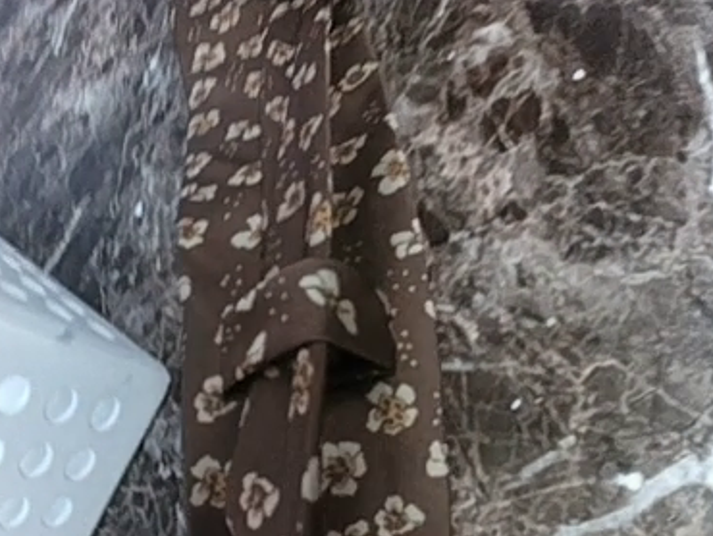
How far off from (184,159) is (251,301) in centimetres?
6.0

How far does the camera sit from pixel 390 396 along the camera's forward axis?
150 millimetres

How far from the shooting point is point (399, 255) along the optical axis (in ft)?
0.526

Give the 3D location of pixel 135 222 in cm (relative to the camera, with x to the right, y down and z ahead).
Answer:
(-6.9, -1.5, 20.0)

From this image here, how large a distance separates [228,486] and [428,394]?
0.182 feet

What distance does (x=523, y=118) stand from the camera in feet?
0.530

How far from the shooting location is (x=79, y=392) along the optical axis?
0.459 feet

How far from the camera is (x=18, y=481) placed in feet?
0.428

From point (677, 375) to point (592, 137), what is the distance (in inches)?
2.35

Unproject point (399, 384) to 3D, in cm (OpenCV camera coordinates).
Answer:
(1.0, 2.6, 14.9)

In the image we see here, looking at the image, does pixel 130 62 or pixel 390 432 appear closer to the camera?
pixel 390 432

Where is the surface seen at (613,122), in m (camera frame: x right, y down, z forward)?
(0.063, -0.036, 0.152)

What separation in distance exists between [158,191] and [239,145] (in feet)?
0.100

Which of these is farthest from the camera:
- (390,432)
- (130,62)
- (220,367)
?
(130,62)

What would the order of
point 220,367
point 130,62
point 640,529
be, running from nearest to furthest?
point 640,529 < point 220,367 < point 130,62

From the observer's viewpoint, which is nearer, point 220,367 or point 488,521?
point 488,521

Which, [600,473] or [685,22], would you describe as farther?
[685,22]

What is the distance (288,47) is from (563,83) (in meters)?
0.088

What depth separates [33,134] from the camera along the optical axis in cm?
24.1

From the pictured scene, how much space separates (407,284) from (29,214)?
15.1 centimetres

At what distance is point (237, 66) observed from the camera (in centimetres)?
20.8

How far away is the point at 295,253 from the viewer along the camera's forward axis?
17.4 centimetres

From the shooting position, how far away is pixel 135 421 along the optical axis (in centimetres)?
16.2
